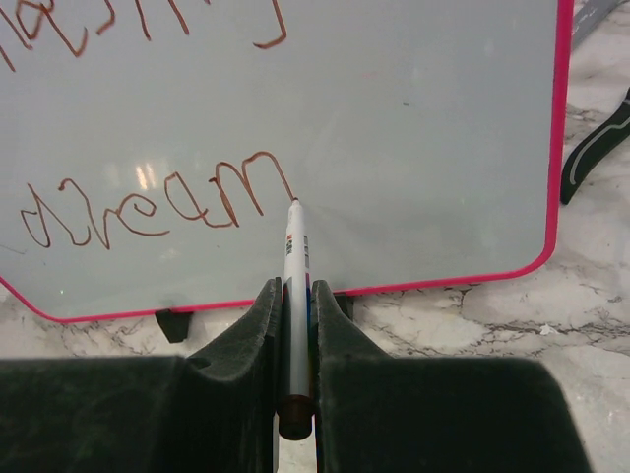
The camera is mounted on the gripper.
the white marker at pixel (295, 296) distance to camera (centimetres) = 13.0
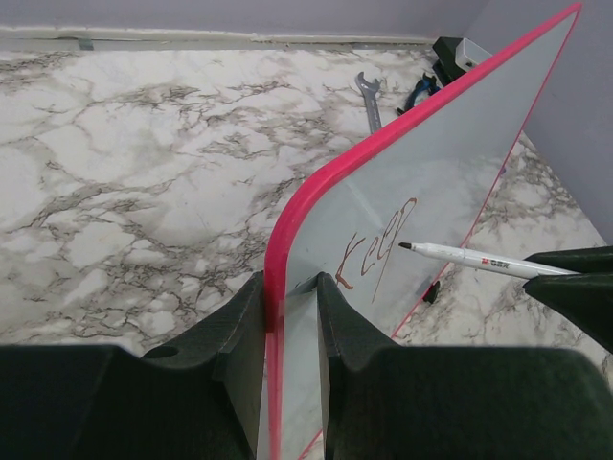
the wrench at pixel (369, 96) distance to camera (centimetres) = 63.2
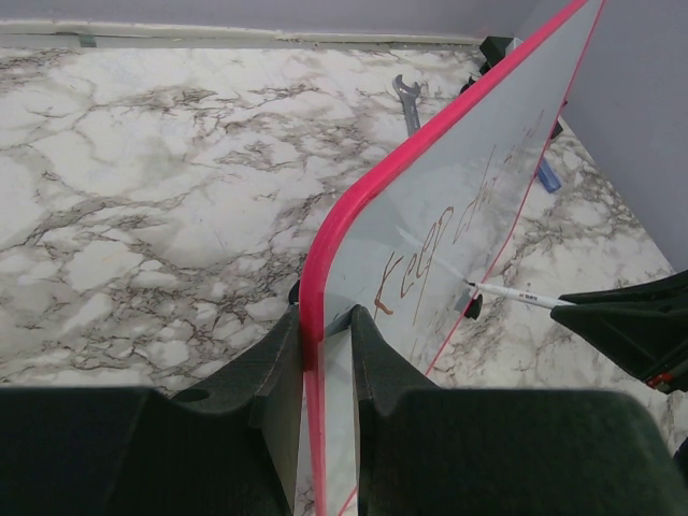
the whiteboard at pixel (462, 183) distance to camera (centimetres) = 20.5
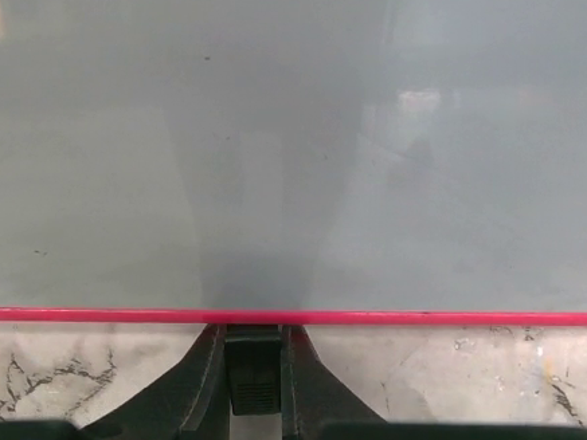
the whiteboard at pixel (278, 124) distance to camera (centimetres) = 16.2
